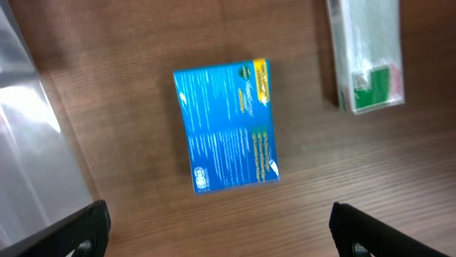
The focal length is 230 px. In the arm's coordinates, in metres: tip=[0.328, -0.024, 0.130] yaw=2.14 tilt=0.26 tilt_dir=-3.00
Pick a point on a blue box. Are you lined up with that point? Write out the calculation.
Blue box: pixel (224, 90)
Going straight down, the gripper lands at: (212, 144)
Error right in the picture ≈ 0.010 m
Error up in the picture ≈ 0.046 m
Picture right, in the arm's axes = (cos(yaw), sin(yaw)) = (cos(2.14), sin(2.14)) = (-0.539, 0.842)
Picture up, in the arm's axes = (-sin(yaw), cos(yaw)) = (-0.842, -0.539)
Move = error right × picture right + error up × picture up = 0.010 × (-0.539, 0.842) + 0.046 × (-0.842, -0.539) = (-0.044, -0.016) m
Goal = tip + move = (0.328, -0.024) + (-0.044, -0.016) = (0.284, -0.040) m
Length of the move = √((-0.044)² + (-0.016)²) = 0.047 m
Lined up (within 0.02 m)? 0.047 ≥ 0.02, so no
